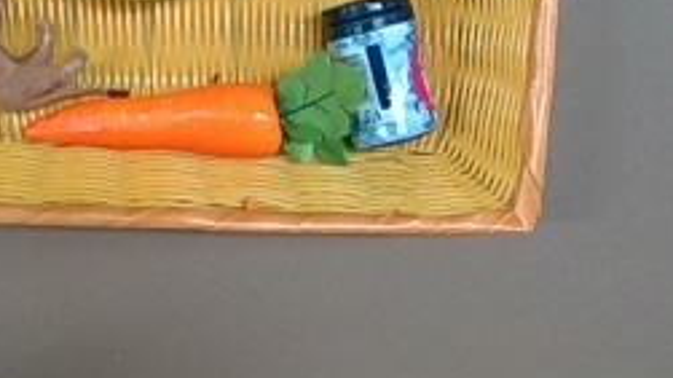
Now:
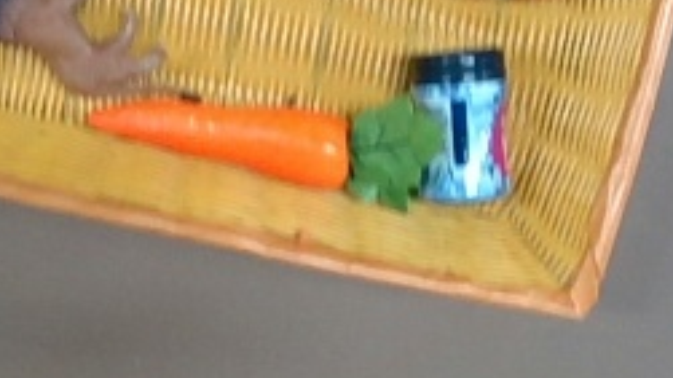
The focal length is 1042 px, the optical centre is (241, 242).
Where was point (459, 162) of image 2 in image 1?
[385, 104]
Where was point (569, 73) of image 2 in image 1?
[474, 1]
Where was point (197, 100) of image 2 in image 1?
[125, 94]
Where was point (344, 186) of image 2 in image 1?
[281, 149]
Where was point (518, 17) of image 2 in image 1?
out of view
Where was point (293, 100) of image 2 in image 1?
[217, 77]
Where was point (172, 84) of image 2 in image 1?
[99, 84]
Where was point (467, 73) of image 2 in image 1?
[377, 19]
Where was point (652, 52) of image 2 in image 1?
out of view
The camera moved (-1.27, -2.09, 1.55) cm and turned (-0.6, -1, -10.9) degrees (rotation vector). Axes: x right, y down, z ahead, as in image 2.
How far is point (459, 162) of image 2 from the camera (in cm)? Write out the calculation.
In image 1: (385, 104)
Lens distortion: small
Without the rotation = (385, 104) rotated by (0.6, 1, 10.9) degrees = (428, 124)
Parallax in y = 124 - 162 = -38 px
Pixels from centre = 124 - 242 = -118 px
Depth = (focal length * move down - pixels from centre * move ahead) / parallax = (1042 * (-2.09) - (-118) * 1.55) / (-38) = (-2177.78 - (-182.9)) / (-38) = -1994.88 / (-38) = 52.5 cm
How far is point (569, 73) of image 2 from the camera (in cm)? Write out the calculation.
In image 1: (474, 1)
Lens distortion: small
Without the rotation = (474, 1) rotated by (0.6, 1, 10.9) degrees = (536, 39)
Parallax in y = 39 - 73 = -34 px
Pixels from centre = 39 - 242 = -203 px
Depth = (focal length * move down - pixels from centre * move ahead) / parallax = (1042 * (-2.09) - (-203) * 1.55) / (-34) = (-2177.78 - (-314.65)) / (-34) = -1863.13 / (-34) = 54.8 cm
